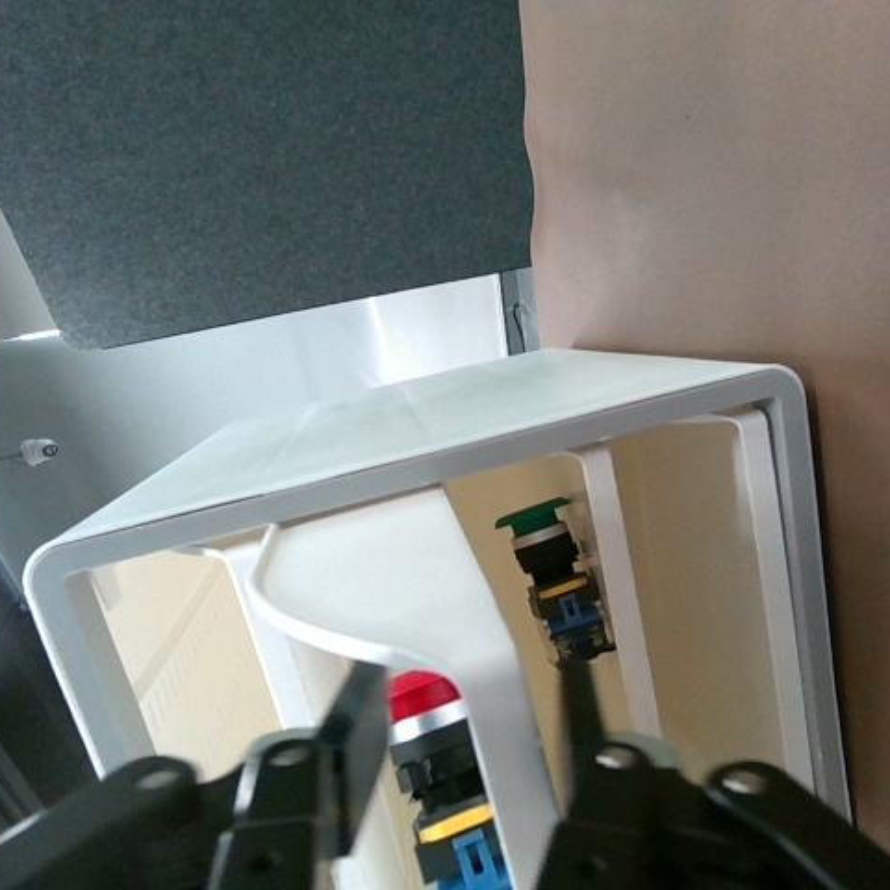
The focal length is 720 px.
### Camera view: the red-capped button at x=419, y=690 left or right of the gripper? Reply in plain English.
Relative to the end effector, the red-capped button at x=419, y=690 falls on the left.

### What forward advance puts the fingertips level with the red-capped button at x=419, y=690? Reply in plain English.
The fingertips would come level with the red-capped button at x=419, y=690 after a forward move of 0.036m.

